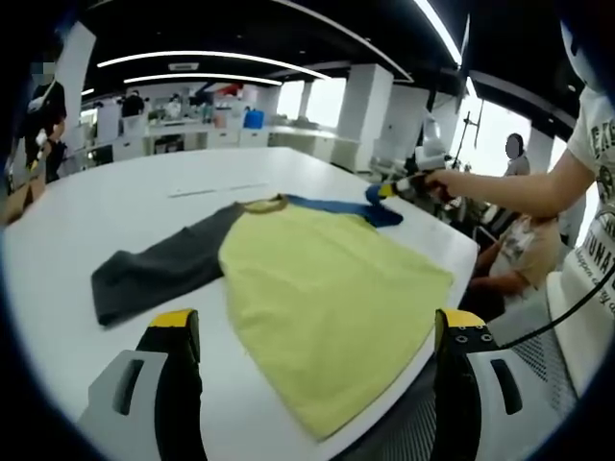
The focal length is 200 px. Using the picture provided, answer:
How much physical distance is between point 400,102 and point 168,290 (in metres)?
5.508

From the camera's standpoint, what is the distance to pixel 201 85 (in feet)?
14.262

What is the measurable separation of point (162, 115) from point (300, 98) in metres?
4.164

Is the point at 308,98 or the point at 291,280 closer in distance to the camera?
the point at 291,280

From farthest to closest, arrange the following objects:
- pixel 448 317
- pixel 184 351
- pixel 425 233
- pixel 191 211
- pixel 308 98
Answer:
1. pixel 308 98
2. pixel 425 233
3. pixel 191 211
4. pixel 448 317
5. pixel 184 351

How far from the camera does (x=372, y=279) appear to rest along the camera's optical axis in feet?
1.005

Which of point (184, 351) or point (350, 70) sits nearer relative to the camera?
point (184, 351)

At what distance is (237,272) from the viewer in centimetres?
26.4

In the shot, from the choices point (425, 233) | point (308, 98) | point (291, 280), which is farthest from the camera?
point (308, 98)

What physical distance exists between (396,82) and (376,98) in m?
1.242

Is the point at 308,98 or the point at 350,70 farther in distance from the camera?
the point at 308,98

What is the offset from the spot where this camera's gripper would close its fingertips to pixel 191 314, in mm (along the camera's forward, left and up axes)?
(-33, 67, 1)

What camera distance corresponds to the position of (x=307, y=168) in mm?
851

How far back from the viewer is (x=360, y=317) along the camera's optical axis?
237 millimetres

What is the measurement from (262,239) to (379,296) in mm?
211

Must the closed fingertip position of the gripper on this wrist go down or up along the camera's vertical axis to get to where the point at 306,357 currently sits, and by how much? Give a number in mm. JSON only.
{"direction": "down", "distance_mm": 85}

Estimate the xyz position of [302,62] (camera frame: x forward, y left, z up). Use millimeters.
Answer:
(4388, 386, 4607)

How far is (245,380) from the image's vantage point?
0.142 m

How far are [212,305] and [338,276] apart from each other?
183mm

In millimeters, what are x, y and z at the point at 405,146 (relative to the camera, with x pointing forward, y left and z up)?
(4264, -2121, 1894)

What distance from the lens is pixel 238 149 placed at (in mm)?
999

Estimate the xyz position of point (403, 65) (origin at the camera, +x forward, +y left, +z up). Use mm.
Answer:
(3218, -1971, 3622)

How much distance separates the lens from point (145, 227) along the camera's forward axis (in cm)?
29.4

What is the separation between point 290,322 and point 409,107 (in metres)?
5.306

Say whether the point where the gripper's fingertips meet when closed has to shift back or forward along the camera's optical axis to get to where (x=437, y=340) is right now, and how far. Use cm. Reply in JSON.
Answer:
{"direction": "back", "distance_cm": 3.9}

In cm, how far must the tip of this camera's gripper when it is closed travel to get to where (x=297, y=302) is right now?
12.9

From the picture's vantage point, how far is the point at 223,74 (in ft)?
14.694
